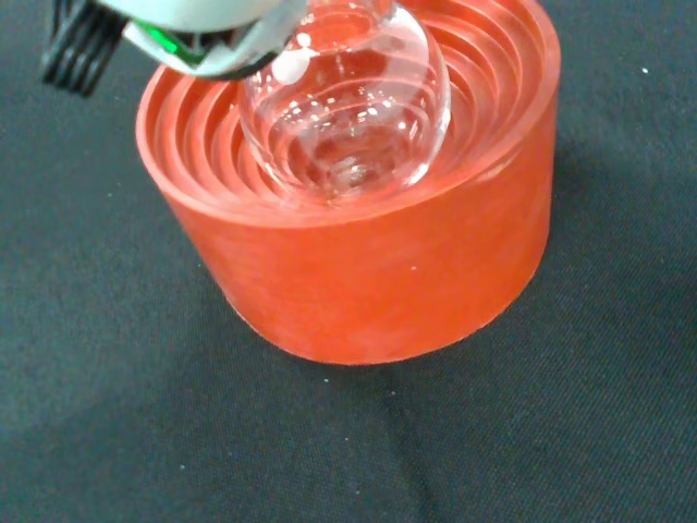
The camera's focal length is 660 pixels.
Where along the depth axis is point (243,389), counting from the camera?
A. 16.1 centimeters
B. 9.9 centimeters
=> A
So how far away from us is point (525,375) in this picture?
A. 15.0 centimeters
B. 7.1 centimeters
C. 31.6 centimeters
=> A
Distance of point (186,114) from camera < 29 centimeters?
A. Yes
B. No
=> A
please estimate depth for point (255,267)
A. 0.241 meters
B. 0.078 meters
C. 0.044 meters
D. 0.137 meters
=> D
